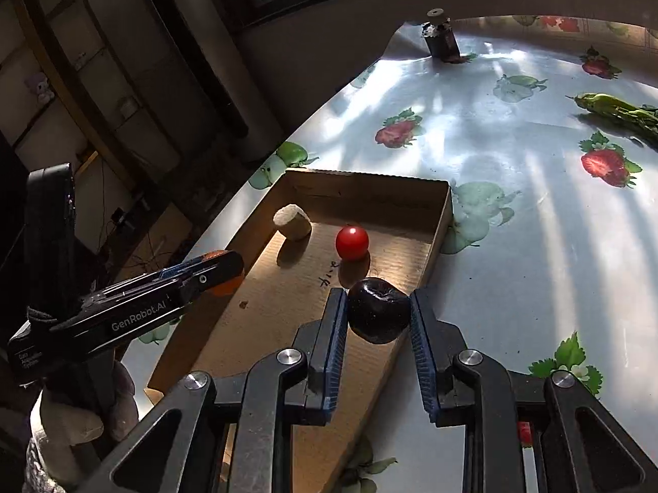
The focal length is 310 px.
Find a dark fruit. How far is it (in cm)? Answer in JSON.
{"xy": [378, 310], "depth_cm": 11.3}
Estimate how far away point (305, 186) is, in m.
0.356
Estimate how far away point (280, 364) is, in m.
0.072
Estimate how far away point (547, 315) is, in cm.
19.5
